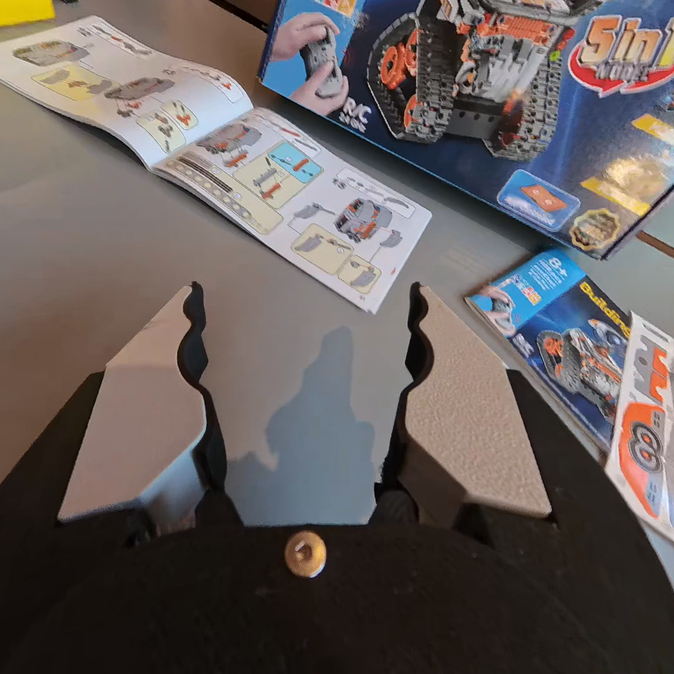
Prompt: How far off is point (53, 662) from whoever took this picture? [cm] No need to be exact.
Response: 4

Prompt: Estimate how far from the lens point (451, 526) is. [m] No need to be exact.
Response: 0.07

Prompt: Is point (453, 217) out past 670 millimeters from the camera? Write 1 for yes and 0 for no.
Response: 0

